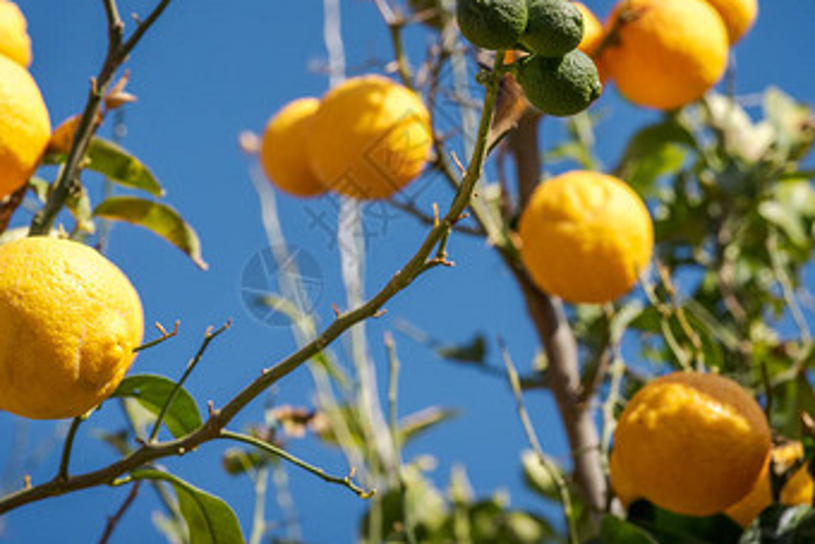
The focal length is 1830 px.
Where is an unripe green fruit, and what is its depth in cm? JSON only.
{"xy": [559, 82], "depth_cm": 64.8}
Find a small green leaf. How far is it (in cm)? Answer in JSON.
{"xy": [154, 221], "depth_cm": 88.0}
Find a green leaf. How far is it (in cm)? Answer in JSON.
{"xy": [116, 166], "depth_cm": 88.0}
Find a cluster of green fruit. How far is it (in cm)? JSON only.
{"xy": [528, 32], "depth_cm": 64.6}
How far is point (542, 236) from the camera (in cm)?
97.9
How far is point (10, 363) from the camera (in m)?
0.69
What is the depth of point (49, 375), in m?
0.69
